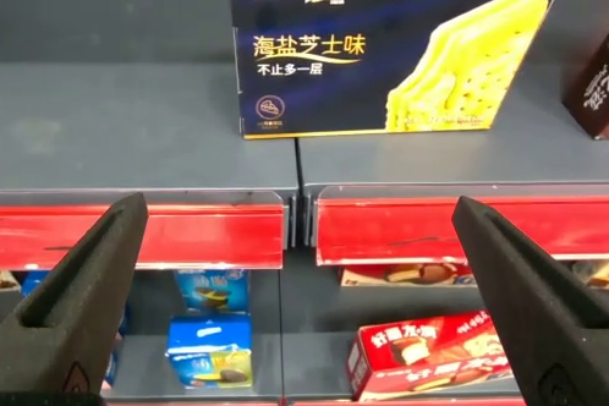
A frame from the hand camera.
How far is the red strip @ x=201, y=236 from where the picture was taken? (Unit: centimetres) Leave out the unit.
22.8
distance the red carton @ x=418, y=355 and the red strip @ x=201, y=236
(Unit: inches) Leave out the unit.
13.6
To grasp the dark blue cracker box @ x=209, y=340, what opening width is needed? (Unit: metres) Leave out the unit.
0.094
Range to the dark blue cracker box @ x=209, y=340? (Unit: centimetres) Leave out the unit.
45.0
